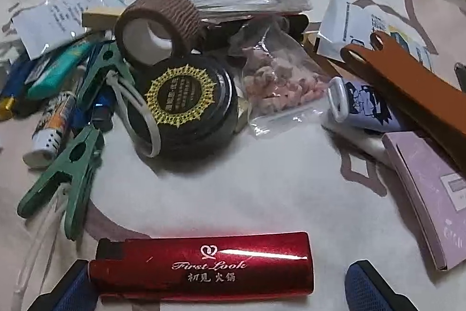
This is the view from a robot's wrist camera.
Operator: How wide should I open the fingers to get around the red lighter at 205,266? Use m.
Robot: 0.02 metres
